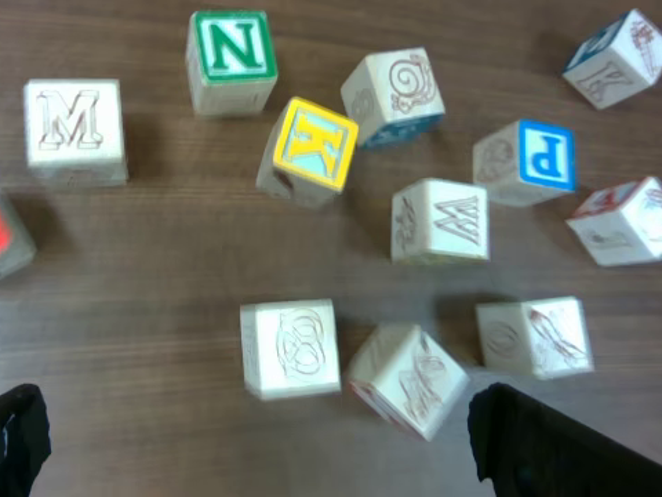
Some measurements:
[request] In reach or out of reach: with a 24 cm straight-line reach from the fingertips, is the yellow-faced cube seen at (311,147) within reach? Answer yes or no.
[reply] Yes.
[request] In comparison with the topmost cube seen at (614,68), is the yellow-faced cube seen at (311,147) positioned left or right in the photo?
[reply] Left.
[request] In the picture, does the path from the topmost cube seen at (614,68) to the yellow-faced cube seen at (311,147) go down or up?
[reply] Down.
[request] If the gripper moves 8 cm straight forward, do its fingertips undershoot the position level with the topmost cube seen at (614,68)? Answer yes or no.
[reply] Yes.
